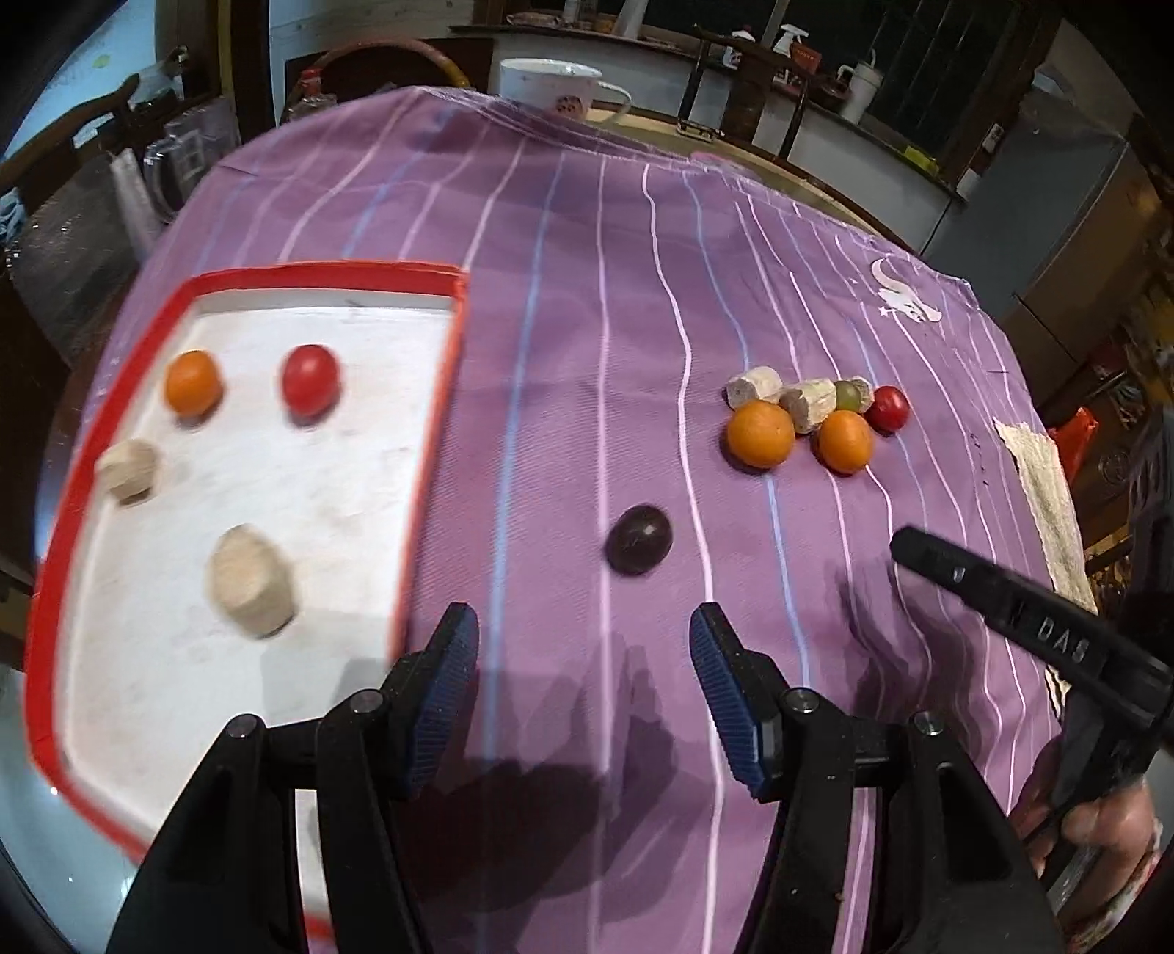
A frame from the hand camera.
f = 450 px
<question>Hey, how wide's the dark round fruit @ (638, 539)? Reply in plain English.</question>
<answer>Something like 0.031 metres.</answer>
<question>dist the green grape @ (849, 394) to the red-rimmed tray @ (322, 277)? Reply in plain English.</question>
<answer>Somewhere around 0.317 metres.</answer>
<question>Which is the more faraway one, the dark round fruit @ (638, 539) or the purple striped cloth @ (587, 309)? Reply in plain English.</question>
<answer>I'd go with the purple striped cloth.</answer>
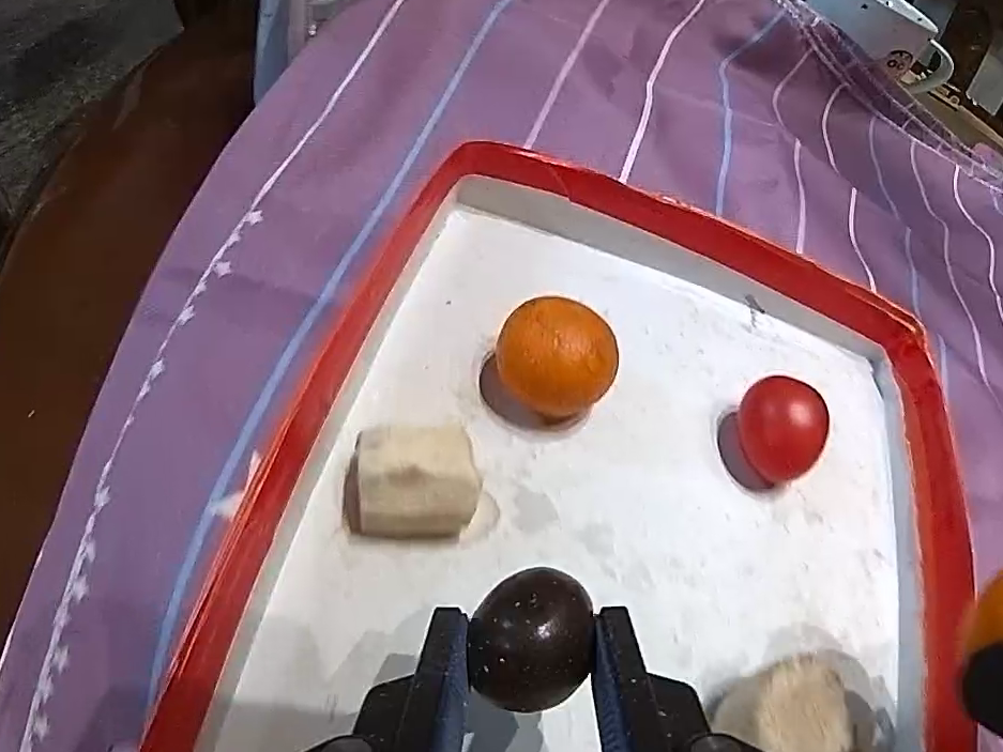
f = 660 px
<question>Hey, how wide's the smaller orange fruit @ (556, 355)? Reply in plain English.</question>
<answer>Something like 0.035 metres.</answer>
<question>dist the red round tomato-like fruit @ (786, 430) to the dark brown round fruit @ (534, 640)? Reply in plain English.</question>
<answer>Somewhere around 0.117 metres.</answer>
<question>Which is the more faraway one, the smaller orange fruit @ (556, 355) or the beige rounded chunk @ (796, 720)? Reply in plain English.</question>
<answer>I'd go with the smaller orange fruit.</answer>
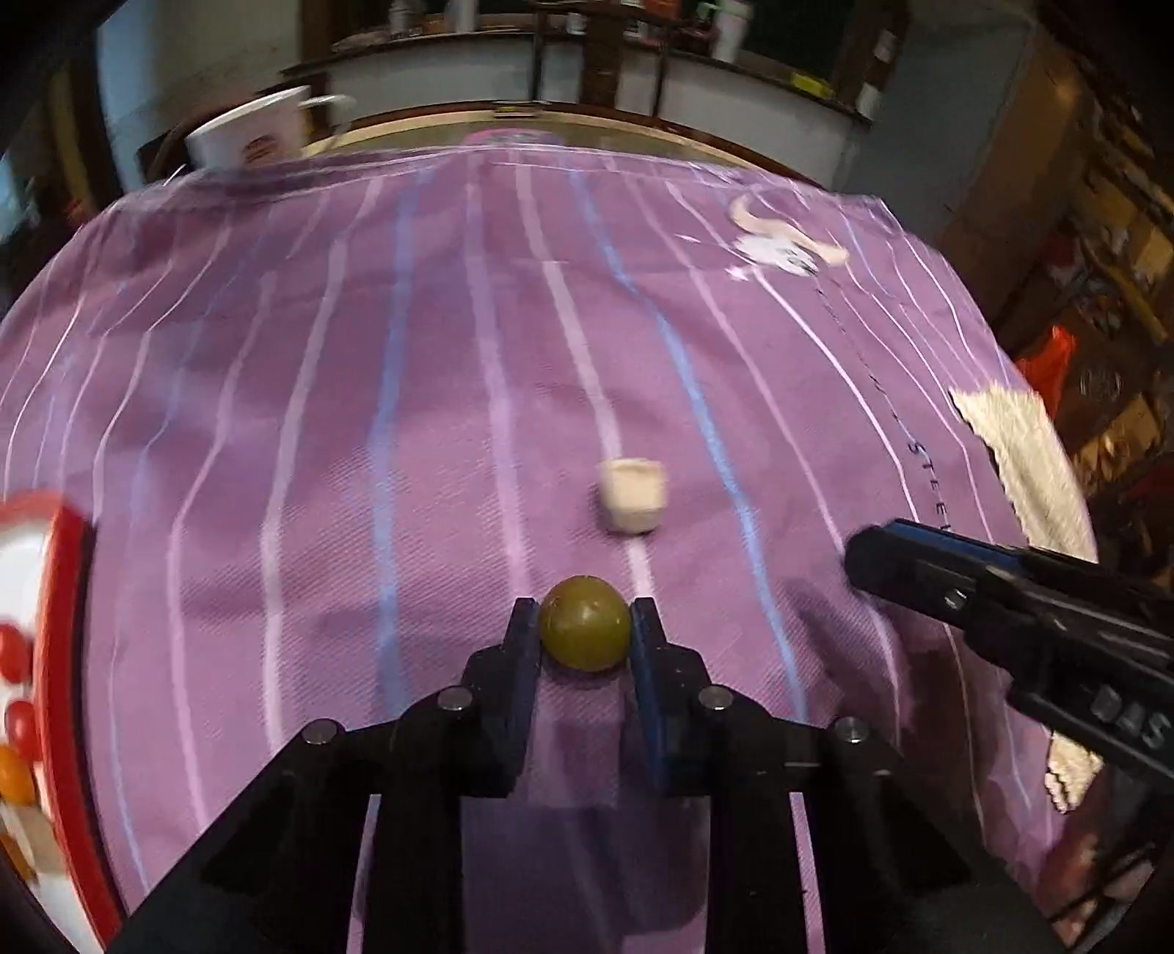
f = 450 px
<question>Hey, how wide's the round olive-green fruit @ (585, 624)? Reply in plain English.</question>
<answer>Something like 0.023 metres.</answer>
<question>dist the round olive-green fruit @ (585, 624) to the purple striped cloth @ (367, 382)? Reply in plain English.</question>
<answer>Somewhere around 0.134 metres.</answer>
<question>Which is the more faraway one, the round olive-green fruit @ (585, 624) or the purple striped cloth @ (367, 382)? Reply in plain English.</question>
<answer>I'd go with the purple striped cloth.</answer>
